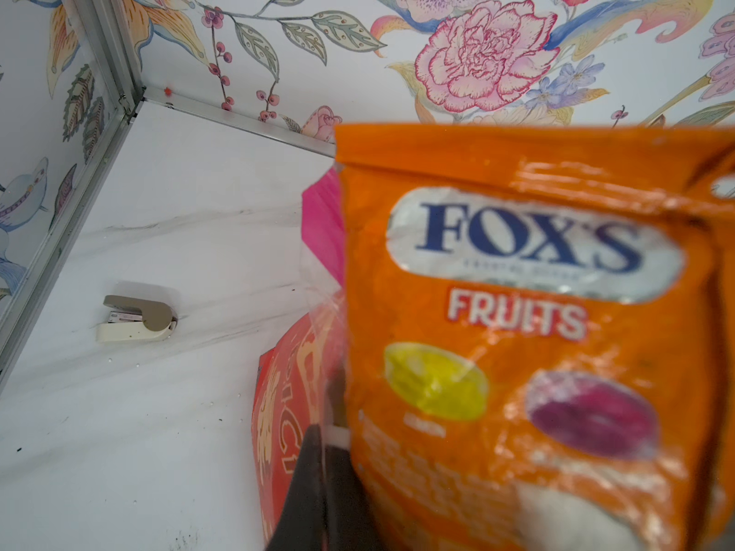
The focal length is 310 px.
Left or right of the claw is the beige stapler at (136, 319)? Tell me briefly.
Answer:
Looks like left.
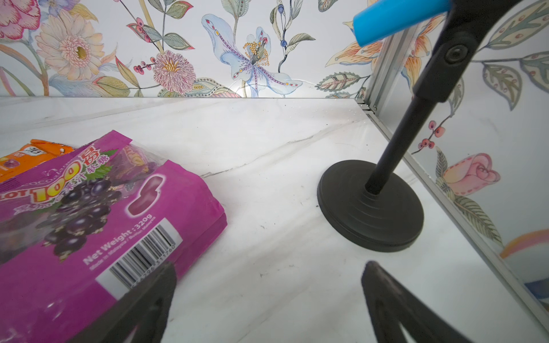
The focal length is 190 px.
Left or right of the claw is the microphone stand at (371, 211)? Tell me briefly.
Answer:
Looks like right.
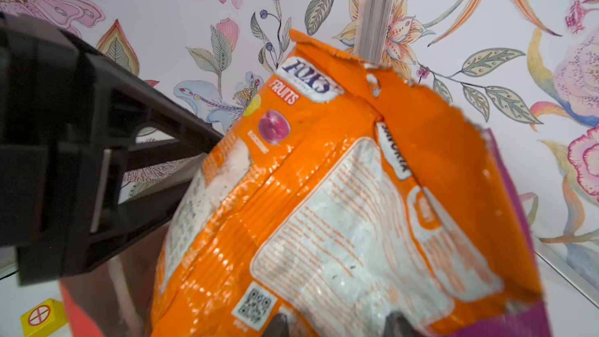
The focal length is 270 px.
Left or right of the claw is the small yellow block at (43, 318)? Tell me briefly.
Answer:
Looks like left.
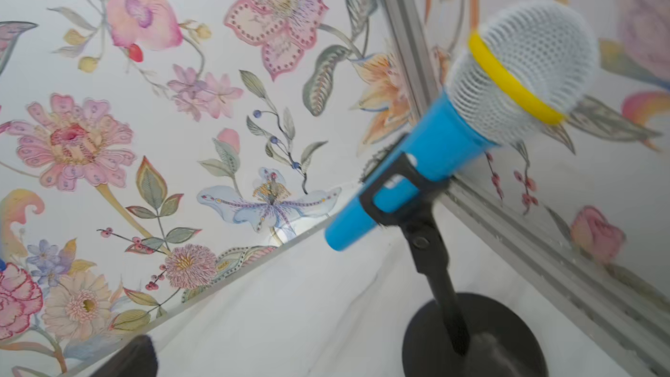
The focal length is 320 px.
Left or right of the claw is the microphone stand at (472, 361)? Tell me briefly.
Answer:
Looks like right.
